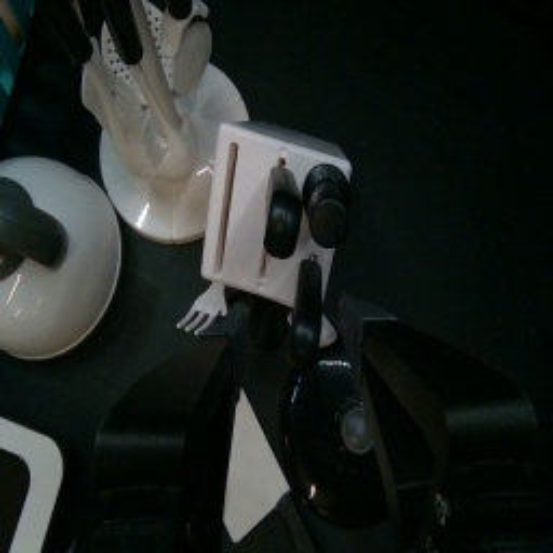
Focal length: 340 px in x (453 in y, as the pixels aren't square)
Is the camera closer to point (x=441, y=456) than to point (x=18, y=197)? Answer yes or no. Yes.
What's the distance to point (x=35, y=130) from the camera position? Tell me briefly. Point (x=35, y=130) has a depth from the camera of 0.303 m.
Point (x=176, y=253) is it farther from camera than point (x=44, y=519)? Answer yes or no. Yes.
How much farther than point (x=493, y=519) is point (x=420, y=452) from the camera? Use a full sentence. Measured from the camera, point (x=420, y=452) sits behind point (x=493, y=519) by 0.042 m.
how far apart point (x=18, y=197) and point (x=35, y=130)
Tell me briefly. Point (x=18, y=197) and point (x=35, y=130) sit about 0.142 m from each other.
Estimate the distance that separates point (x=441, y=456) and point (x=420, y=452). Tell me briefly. As the crow flies, point (x=441, y=456) to point (x=420, y=452) is 0.036 m.
